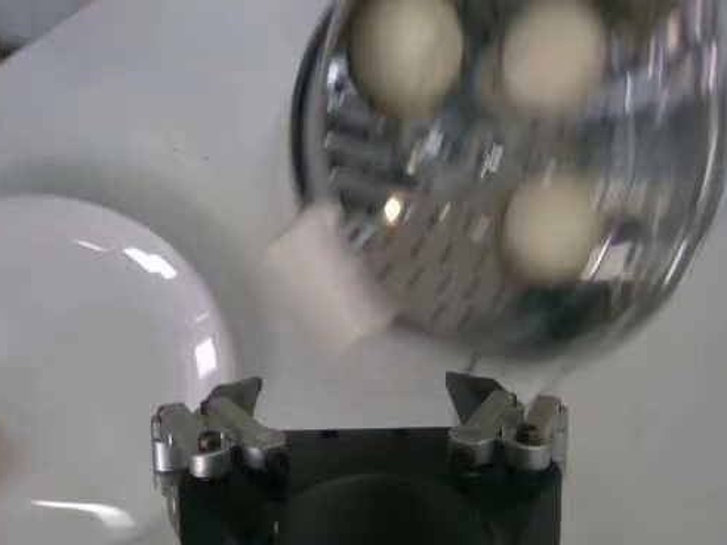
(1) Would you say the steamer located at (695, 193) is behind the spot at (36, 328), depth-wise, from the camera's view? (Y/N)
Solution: N
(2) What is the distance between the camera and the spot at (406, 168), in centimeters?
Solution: ~35.1 centimeters
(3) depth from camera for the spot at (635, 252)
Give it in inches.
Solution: ~14.6 inches
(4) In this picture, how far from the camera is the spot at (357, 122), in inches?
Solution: ~13.3 inches
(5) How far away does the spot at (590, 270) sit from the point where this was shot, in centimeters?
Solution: ~36.9 centimeters
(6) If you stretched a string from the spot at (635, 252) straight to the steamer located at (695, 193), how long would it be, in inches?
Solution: ~2.2 inches
